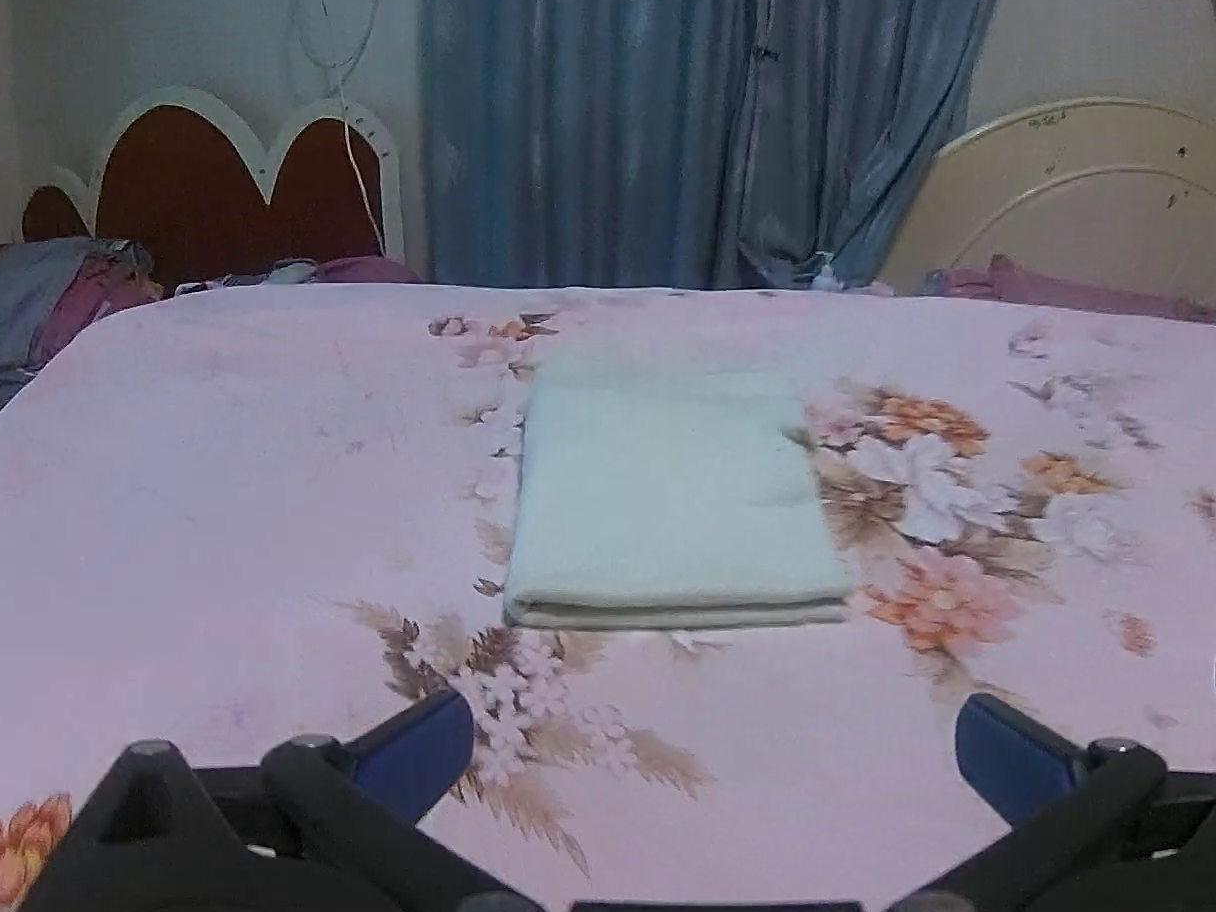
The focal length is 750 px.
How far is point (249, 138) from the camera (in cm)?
152.9
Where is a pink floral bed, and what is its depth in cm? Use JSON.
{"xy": [187, 495], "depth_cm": 46.5}
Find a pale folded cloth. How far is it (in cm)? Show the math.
Pixel: (672, 495)
Endpoints: (519, 487), (817, 487)
Size in the image = 817 - 519 = 298 px
Actual size ≈ 19.7 cm
Depth = focal length * actual size / size in the image = 750 * 19.7 / 298 = 49.6 cm
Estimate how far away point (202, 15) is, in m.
1.317
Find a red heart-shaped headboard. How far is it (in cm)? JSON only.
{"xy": [227, 195], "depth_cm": 159.0}
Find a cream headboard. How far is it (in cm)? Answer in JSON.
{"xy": [1117, 195], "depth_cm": 180.4}
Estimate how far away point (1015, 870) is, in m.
0.066
